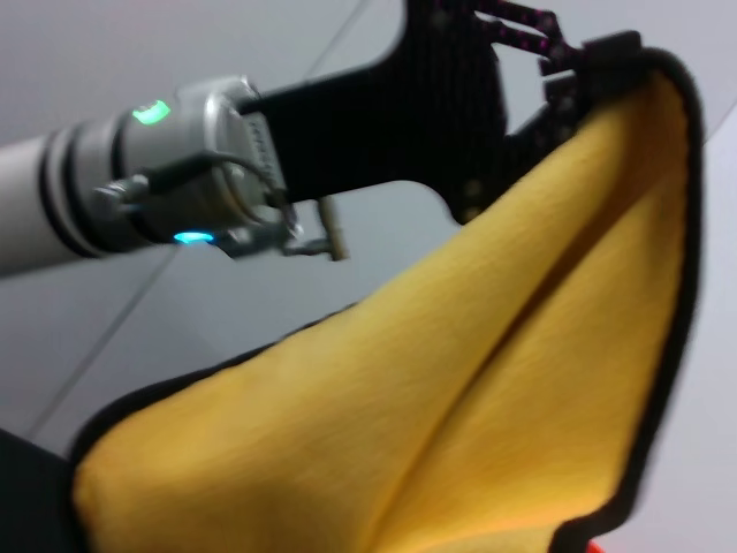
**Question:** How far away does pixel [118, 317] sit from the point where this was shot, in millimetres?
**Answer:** 597

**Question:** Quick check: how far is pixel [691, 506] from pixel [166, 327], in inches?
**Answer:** 18.2

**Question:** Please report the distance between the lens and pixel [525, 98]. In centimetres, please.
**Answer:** 68.2

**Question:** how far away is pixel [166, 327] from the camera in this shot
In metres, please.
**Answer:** 0.614

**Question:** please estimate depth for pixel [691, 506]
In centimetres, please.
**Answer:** 56.9

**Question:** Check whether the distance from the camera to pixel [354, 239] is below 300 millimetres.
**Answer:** No.

